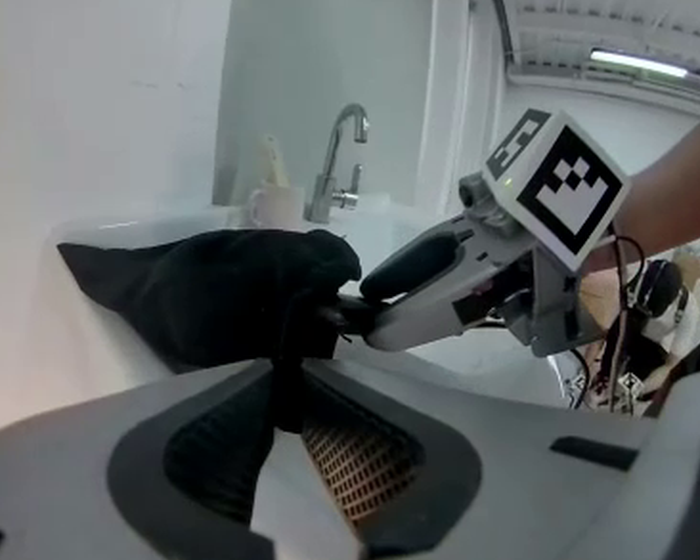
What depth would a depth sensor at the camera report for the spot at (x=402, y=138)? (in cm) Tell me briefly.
138.4 centimeters.
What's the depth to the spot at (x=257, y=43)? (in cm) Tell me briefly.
Roughly 49.3 centimeters.
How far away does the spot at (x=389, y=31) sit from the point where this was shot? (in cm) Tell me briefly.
Somewhere near 97.4 centimeters.
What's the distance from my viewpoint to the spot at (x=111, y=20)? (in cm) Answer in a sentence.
It's roughly 18.3 centimeters from the lens.
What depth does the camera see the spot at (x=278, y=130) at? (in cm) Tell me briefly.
Approximately 65.5 centimeters.
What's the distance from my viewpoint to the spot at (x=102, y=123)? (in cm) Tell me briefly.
About 23.8 centimeters.
